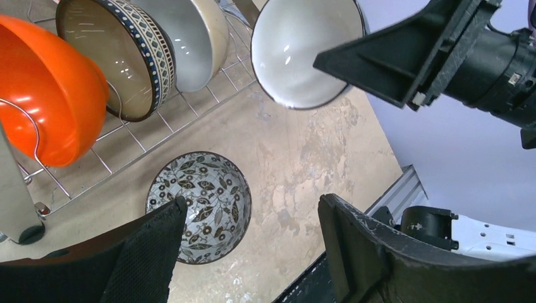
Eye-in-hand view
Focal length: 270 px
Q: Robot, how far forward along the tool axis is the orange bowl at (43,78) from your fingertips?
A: about 10.8 centimetres
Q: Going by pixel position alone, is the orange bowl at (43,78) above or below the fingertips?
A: above
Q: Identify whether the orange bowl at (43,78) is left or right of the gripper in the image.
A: left
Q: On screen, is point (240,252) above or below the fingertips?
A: below
